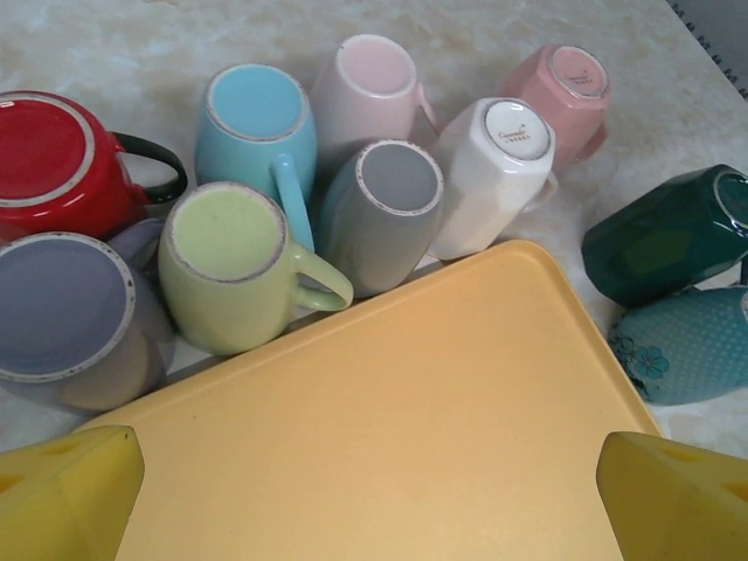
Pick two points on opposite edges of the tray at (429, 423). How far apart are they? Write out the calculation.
Actual size ≈ 35.4 cm
Opposite edges: (139, 400), (639, 400)
Apparent size = 639 − 139 = 500 px
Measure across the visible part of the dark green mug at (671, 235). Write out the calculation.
Actual size ≈ 7.6 cm
Opposite edges: (651, 191), (693, 284)
Apparent size = √((693 − 651)² + (284 − 191)²) = 102 px
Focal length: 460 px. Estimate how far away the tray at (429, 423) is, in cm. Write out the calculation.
Distance = focal length × actual size ÷ apparent size = 460 × 35.4 ÷ 500 = 32.6 cm
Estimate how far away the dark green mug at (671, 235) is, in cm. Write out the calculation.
Distance = focal length × actual size ÷ apparent size = 460 × 7.6 ÷ 102 = 34.3 cm
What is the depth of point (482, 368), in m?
0.34
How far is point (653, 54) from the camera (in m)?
0.54
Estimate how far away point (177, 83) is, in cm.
36.9
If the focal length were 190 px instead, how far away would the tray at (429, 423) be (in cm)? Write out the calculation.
Distance = focal length × actual size ÷ apparent size = 190 × 35.4 ÷ 500 = 13.5 cm
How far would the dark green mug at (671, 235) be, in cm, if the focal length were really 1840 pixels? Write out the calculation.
Distance = focal length × actual size ÷ apparent size = 1840 × 7.6 ÷ 102 = 137.1 cm
